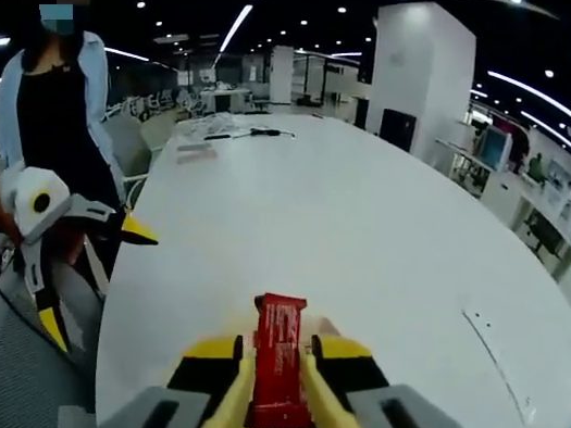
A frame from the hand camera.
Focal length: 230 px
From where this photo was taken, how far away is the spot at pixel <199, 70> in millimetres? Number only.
4822
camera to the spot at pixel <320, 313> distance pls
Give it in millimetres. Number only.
290
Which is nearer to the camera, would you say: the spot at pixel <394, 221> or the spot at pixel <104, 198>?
spot at pixel <394, 221>
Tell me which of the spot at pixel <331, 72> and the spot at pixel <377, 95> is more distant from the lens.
spot at pixel <331, 72>
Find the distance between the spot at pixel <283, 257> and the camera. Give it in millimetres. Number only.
377
